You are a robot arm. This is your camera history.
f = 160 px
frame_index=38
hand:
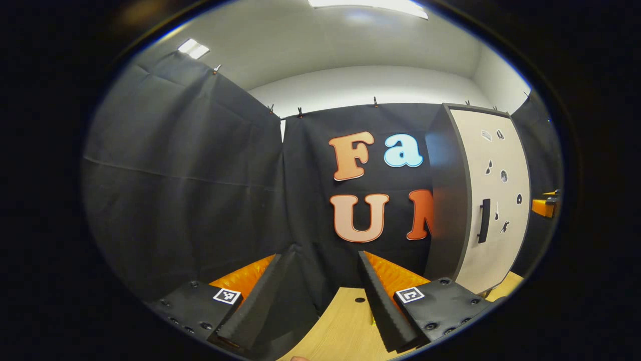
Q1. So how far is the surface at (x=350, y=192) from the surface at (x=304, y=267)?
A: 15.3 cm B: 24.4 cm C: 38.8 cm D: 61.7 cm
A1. D

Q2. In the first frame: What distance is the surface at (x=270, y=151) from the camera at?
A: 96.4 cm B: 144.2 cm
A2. A

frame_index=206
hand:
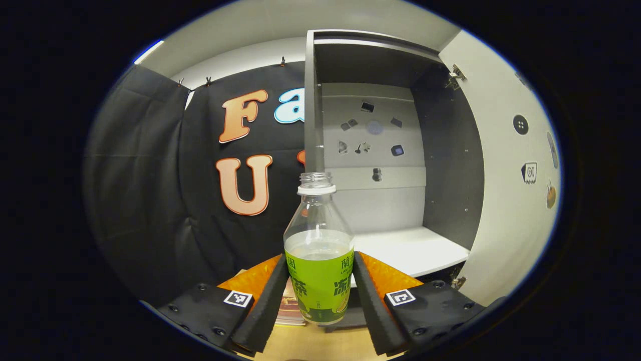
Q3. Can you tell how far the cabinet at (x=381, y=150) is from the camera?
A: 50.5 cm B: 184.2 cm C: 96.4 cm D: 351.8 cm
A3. A

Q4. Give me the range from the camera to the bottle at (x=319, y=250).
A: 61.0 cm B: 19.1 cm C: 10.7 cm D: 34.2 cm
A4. C

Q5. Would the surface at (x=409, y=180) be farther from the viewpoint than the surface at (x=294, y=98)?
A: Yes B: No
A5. B

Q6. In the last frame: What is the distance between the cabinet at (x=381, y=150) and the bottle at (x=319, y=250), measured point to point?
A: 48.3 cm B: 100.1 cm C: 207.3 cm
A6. A

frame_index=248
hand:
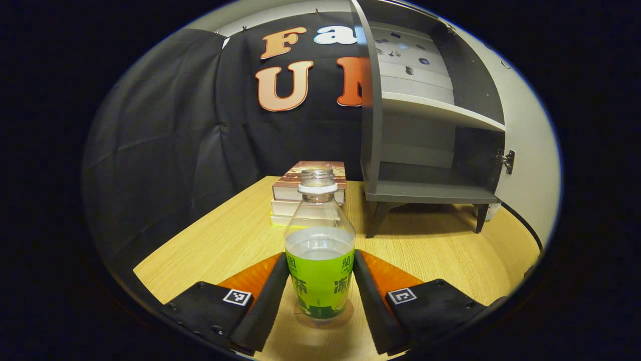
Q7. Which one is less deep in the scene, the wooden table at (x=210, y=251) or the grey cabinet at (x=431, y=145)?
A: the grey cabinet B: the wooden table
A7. B

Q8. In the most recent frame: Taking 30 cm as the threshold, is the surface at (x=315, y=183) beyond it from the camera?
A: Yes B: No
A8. B

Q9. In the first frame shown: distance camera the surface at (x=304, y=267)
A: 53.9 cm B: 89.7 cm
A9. B

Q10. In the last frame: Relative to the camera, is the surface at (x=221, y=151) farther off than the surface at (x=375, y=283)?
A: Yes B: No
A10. A

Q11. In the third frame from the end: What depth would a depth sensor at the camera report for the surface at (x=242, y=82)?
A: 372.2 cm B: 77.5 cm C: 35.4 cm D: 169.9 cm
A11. D

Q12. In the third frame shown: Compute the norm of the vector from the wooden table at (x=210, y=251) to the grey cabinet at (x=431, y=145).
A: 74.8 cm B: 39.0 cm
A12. A

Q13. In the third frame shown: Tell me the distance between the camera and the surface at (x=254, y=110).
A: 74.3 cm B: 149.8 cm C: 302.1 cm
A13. A

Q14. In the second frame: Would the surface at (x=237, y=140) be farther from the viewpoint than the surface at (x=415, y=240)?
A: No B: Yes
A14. B

